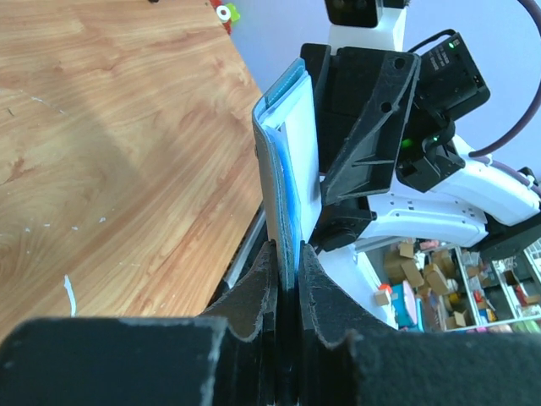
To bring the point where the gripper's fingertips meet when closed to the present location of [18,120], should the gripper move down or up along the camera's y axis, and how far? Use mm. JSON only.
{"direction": "up", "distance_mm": 81}

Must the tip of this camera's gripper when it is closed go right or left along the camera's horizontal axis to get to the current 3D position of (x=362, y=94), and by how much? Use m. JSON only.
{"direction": "right", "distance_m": 0.059}

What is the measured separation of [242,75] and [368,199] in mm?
344

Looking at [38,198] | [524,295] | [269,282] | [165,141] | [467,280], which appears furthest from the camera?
[467,280]

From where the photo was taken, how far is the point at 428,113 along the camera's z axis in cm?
35.2

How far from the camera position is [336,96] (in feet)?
0.893

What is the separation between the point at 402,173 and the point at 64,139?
12.64 inches

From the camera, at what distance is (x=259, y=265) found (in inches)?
4.50

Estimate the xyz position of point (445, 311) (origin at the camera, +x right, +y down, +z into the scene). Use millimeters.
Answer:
(2091, 1296, 4201)

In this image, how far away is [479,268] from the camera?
439.7cm

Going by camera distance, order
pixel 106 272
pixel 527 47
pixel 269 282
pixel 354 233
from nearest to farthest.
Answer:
pixel 269 282
pixel 106 272
pixel 354 233
pixel 527 47

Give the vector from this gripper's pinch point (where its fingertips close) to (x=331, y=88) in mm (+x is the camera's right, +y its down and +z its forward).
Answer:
(38, -105, 125)

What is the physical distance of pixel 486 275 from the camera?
14.172 ft

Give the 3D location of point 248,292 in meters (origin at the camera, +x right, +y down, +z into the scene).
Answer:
(-0.006, 0.023, 0.093)

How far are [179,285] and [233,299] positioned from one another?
298 millimetres

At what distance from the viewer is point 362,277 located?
2.810 ft

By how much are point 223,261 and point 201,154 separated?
5.57 inches

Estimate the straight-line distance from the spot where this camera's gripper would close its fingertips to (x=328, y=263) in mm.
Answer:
574

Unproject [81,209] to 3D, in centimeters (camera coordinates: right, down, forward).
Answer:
(-15.4, 0.5, 30.7)

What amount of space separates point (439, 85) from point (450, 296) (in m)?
4.722

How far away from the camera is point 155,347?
33 mm

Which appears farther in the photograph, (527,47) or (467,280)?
(467,280)

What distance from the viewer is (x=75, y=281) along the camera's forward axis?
0.282 metres

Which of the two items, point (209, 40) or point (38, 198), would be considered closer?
point (38, 198)

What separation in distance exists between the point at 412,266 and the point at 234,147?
4.065 meters

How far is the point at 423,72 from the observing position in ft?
1.037

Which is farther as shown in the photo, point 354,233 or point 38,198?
point 354,233
